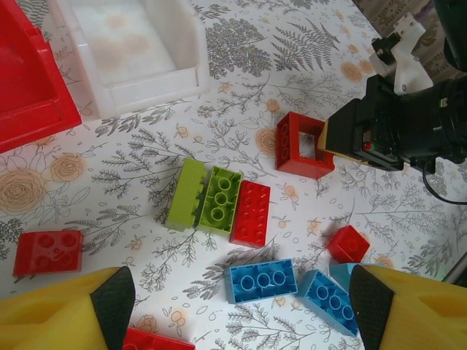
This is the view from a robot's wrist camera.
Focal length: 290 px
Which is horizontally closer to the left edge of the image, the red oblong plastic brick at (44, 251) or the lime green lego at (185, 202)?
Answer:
The red oblong plastic brick.
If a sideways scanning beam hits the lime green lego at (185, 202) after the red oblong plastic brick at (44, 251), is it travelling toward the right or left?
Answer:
Right.
